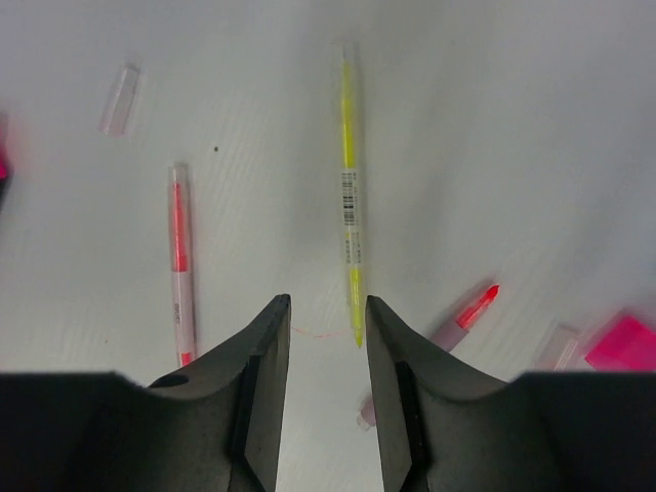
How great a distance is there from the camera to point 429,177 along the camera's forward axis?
18.8cm

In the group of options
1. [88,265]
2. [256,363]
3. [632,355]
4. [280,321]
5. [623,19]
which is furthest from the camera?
[88,265]

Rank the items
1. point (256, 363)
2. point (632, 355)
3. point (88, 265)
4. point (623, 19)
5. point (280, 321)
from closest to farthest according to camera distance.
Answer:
point (256, 363), point (280, 321), point (623, 19), point (632, 355), point (88, 265)

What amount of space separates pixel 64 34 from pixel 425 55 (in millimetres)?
170

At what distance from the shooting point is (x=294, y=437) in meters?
0.24

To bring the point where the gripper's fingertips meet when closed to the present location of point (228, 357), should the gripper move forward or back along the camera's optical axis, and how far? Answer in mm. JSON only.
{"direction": "back", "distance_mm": 62}

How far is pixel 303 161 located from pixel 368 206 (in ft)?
0.12

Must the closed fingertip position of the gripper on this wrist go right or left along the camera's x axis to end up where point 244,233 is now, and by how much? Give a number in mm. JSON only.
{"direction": "left", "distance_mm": 43}

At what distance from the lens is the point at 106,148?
0.20m

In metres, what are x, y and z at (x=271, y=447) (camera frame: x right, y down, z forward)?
(-0.015, 0.050, 0.101)

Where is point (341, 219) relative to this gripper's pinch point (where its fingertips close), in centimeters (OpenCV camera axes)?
(0.7, -3.4, 4.9)

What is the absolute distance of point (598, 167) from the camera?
0.584ft

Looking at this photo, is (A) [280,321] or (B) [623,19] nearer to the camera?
(A) [280,321]

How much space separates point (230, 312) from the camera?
0.22 m

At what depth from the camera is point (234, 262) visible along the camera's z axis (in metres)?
0.21

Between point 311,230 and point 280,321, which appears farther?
point 311,230

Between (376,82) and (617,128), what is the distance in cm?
10.7

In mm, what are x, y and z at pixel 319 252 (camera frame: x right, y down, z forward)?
(-7, 1, 205)

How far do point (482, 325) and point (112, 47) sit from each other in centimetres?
22.6

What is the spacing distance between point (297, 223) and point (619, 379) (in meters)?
0.17

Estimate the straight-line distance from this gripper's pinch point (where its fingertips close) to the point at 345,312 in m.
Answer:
0.07

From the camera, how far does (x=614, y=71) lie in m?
0.17

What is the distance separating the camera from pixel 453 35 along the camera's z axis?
0.558ft

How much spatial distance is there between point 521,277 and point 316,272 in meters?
0.10

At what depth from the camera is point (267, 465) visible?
9.6 centimetres

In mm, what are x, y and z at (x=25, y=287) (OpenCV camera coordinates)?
(-180, 22, 233)
